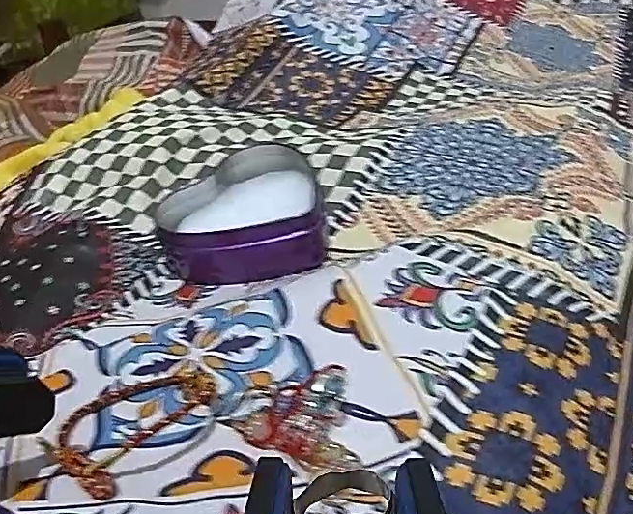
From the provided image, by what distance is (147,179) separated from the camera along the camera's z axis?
41.8 cm

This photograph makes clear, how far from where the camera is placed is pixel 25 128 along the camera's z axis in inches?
37.45

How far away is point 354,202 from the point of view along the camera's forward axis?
373 millimetres

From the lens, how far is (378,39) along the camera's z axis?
2.021ft

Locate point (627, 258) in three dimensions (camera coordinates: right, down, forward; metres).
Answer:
(0.165, -0.003, 0.289)

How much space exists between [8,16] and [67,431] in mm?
1654

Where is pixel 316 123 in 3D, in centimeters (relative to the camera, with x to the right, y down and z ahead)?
(0.0, -11.8, 51.6)

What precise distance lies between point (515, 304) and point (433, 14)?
522 mm

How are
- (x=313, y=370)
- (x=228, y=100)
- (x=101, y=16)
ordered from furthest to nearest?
(x=101, y=16) → (x=228, y=100) → (x=313, y=370)

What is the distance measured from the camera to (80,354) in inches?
10.59

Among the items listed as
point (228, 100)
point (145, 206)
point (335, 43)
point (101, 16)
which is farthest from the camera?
point (101, 16)

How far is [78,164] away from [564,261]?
362 mm

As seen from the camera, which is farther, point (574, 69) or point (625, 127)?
point (574, 69)

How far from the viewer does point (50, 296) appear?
331mm

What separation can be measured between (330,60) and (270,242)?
1.125 feet

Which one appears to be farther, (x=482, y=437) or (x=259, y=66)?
(x=259, y=66)

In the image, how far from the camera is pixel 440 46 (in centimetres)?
63.4

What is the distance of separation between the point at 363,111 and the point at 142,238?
9.92 inches

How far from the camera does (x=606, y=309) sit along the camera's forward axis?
267 millimetres

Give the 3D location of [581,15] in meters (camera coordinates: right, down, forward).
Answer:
(0.361, -0.346, 0.728)

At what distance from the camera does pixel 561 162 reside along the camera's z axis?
0.353 meters

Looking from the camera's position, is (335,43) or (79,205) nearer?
(79,205)

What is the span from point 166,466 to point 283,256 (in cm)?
15.4
